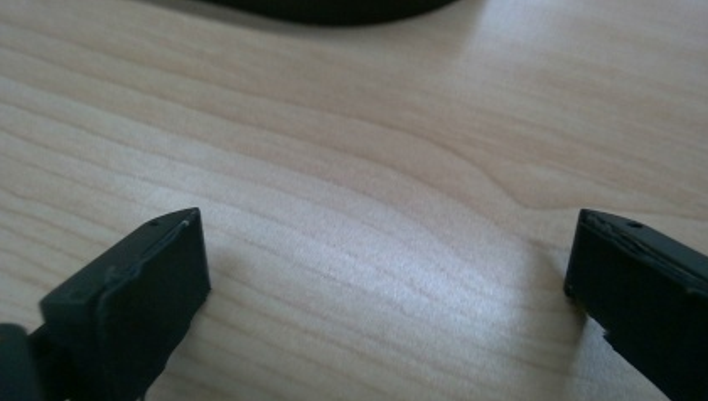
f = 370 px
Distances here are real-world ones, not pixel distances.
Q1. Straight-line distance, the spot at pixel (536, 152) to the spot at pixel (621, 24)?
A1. 0.068 metres

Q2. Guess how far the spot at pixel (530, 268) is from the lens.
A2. 0.101 metres

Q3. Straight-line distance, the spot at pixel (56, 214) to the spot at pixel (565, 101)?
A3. 0.162 metres

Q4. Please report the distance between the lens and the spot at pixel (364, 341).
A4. 0.093 metres

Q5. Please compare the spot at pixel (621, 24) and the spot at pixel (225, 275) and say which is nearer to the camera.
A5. the spot at pixel (225, 275)

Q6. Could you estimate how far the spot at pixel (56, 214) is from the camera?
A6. 0.106 metres

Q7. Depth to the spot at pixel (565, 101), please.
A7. 0.122 metres

